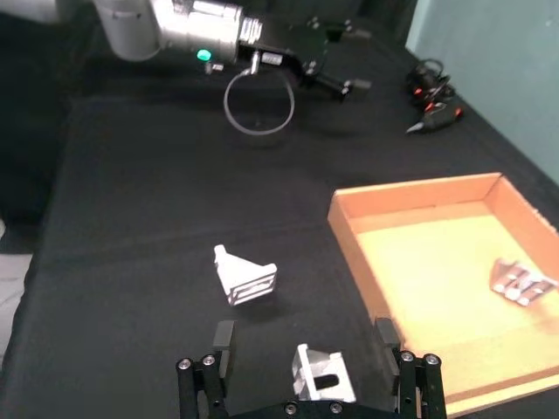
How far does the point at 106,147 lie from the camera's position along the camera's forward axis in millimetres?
401

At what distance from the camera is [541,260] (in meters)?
0.345

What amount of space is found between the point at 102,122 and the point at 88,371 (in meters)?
0.306

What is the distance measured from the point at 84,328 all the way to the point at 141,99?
322 millimetres

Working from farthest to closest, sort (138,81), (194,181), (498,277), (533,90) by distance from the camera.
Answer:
(533,90) → (138,81) → (194,181) → (498,277)

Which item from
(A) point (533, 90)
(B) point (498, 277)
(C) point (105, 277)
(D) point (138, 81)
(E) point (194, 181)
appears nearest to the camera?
(C) point (105, 277)

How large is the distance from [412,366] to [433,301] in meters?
0.199

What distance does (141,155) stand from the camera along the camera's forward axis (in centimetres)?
39.8

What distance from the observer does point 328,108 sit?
507 mm

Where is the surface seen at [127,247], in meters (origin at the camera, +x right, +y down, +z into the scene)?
(-0.138, 0.034, 0.314)

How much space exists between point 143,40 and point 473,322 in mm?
424

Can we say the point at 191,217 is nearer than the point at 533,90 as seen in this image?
Yes

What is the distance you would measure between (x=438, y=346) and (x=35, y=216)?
126.7 centimetres

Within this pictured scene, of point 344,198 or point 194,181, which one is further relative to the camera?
point 194,181

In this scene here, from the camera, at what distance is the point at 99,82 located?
0.489m

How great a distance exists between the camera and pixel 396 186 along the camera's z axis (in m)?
0.351

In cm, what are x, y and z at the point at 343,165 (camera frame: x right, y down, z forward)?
(8.0, -5.5, 42.5)

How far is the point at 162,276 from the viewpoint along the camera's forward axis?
29.8 centimetres

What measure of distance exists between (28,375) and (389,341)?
9.70 inches

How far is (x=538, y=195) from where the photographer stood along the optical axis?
1.395ft

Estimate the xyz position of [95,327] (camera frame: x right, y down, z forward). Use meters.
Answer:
(-0.141, 0.091, 0.263)

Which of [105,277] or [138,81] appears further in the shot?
[138,81]

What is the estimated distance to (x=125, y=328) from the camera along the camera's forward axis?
0.265 m
